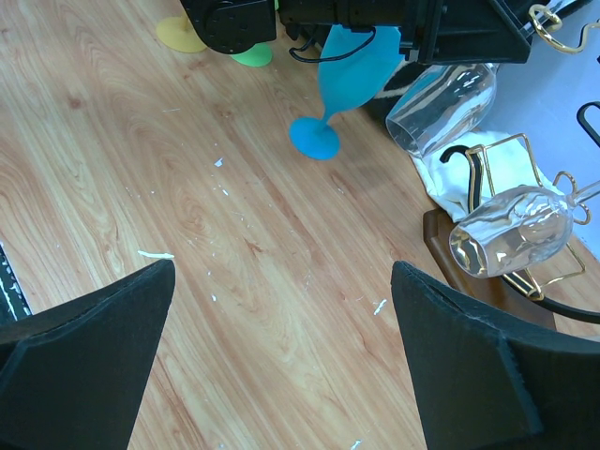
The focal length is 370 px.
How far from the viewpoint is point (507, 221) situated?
0.310 metres

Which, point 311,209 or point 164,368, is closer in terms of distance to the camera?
point 164,368

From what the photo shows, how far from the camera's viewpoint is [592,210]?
605 mm

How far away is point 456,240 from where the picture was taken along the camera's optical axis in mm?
356

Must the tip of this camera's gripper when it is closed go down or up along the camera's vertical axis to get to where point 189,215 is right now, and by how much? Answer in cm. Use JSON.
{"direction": "up", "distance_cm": 2.8}

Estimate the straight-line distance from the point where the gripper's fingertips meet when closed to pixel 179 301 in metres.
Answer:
0.230

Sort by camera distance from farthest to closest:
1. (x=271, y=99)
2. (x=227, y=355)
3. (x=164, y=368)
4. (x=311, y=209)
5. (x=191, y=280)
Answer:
(x=271, y=99) > (x=311, y=209) > (x=191, y=280) > (x=227, y=355) > (x=164, y=368)

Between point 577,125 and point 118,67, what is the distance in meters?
0.688

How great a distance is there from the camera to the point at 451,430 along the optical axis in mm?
94

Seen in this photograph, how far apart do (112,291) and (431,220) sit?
453mm

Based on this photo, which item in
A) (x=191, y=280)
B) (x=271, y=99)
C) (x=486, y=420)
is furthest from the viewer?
(x=271, y=99)

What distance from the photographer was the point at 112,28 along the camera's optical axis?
48.5 cm

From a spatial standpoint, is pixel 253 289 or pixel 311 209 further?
pixel 311 209

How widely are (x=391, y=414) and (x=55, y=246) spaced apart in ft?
1.184

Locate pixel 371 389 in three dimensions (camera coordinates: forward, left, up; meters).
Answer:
(0.367, -0.075, -0.169)

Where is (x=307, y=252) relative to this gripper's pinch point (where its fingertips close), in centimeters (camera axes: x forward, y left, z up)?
(26.9, -1.8, -1.5)

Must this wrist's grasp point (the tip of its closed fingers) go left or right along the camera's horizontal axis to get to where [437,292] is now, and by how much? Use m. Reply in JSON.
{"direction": "right", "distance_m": 0.048}

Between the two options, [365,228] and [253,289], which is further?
[365,228]

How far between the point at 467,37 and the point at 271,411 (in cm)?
35.8

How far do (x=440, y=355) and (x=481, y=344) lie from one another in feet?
0.081

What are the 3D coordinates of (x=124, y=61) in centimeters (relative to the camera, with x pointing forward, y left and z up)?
(46.5, 22.3, 20.8)

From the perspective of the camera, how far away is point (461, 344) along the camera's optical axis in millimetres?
88

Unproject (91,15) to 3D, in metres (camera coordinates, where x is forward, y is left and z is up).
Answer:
(0.485, 0.277, 0.279)

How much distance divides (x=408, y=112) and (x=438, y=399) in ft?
1.064

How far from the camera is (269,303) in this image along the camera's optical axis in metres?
0.375

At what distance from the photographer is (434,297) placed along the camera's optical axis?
0.105m

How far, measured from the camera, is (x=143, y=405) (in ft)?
0.975
